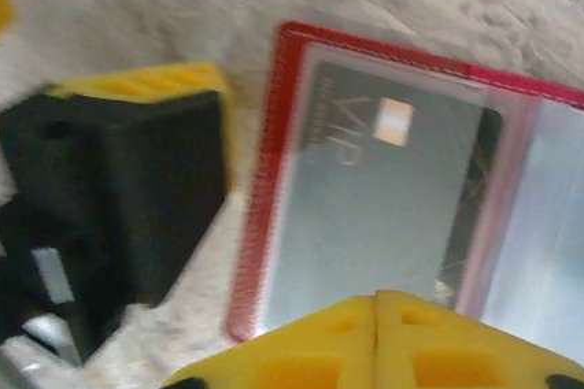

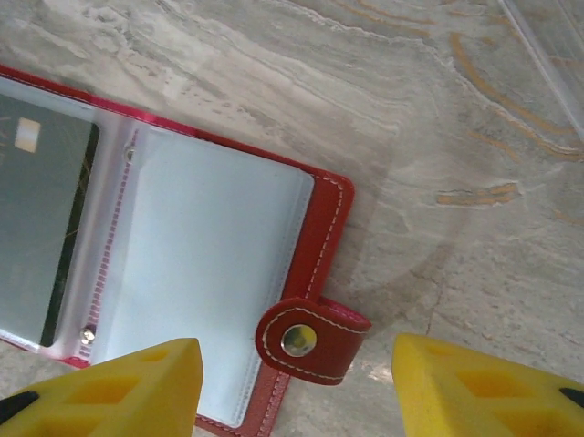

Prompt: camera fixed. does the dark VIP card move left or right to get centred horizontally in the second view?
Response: Right

